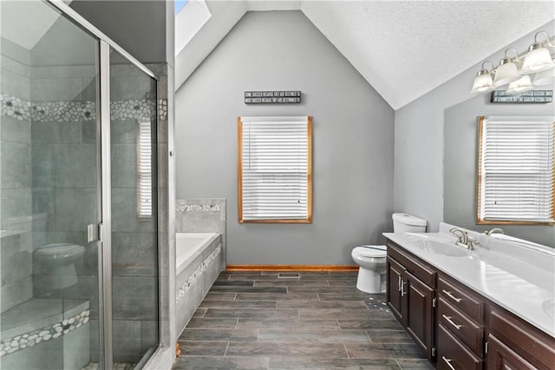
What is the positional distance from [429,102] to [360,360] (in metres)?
2.43

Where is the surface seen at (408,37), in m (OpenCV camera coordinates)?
(1.17, -1.30, 2.46)

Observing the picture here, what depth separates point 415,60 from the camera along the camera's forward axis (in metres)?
2.62

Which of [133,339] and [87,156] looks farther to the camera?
[133,339]

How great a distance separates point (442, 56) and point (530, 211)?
1.42 meters

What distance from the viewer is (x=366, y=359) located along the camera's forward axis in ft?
6.38

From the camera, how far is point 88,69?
1420 mm

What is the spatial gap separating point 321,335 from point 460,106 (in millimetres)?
2183

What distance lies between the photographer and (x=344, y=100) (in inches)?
143

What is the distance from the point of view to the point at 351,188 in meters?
3.69

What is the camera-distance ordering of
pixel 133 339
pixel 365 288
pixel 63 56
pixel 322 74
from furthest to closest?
pixel 322 74 → pixel 365 288 → pixel 133 339 → pixel 63 56

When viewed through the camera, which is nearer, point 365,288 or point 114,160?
point 114,160

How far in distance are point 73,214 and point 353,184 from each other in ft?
10.1

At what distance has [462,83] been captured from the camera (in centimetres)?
228

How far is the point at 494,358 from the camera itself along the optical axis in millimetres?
1243

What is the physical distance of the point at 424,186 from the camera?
2.90m

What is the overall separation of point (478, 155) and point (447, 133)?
19.4 inches

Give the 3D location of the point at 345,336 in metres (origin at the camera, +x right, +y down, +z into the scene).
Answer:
(0.54, 1.21, 2.21)

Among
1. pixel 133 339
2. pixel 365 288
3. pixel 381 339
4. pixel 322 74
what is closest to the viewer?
pixel 133 339

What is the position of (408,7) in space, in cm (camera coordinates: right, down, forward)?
(104, -140, 219)

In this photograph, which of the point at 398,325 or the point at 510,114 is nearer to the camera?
the point at 510,114

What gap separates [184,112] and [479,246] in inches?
137

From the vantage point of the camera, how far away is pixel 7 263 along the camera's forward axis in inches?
48.9
